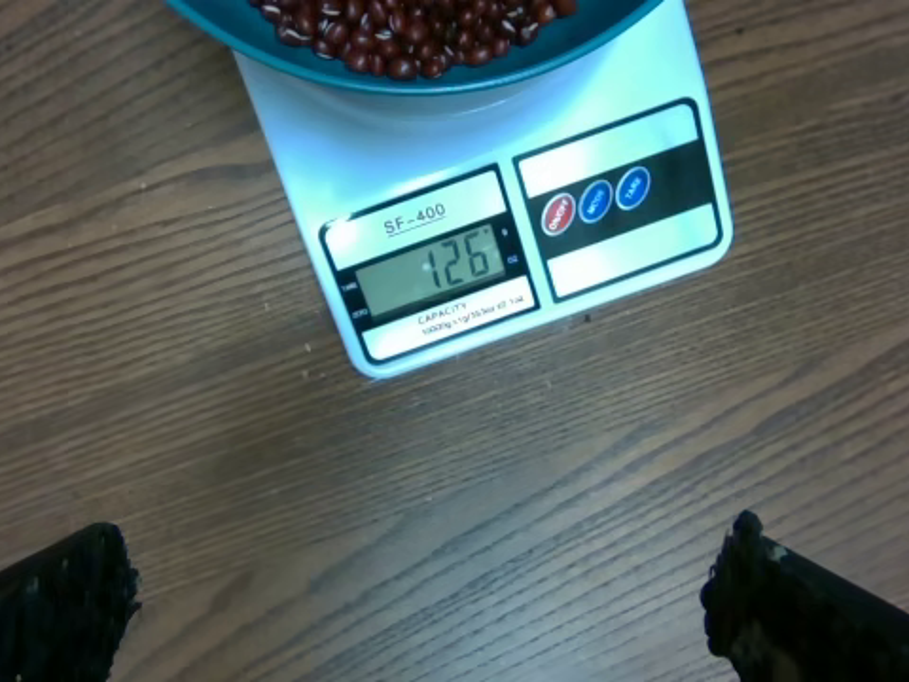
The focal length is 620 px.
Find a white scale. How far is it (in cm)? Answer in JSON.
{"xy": [504, 205], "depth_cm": 22.2}
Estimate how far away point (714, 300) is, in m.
0.251
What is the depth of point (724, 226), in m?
0.230
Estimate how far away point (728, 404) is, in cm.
25.8
